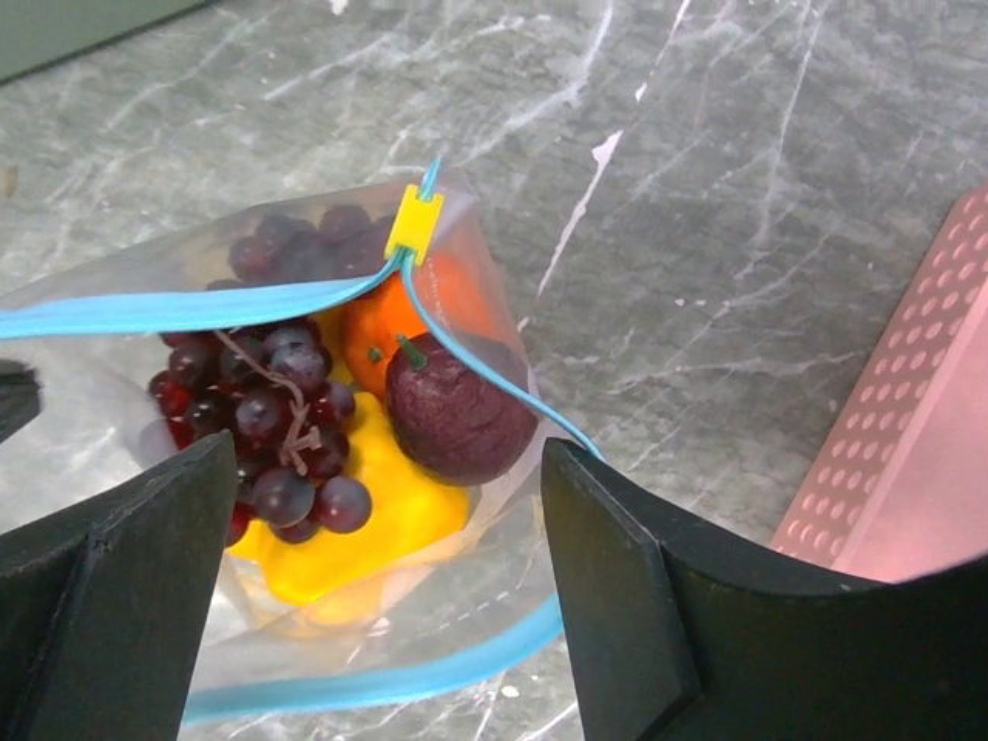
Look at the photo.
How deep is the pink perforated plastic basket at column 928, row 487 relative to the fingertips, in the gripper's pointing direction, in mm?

About 89 millimeters.

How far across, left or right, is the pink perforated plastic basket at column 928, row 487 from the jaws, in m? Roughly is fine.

0.26 meters right, approximately.

